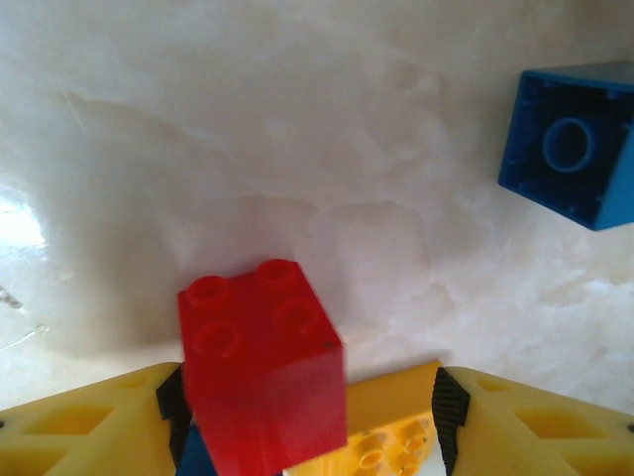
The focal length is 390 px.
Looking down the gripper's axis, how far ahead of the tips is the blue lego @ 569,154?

26 mm.

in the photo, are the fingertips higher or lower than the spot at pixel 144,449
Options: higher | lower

higher

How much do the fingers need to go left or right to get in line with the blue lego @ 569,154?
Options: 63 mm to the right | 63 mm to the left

63 mm to the right

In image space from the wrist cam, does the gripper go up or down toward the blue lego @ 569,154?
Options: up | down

up

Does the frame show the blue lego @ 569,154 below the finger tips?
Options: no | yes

no

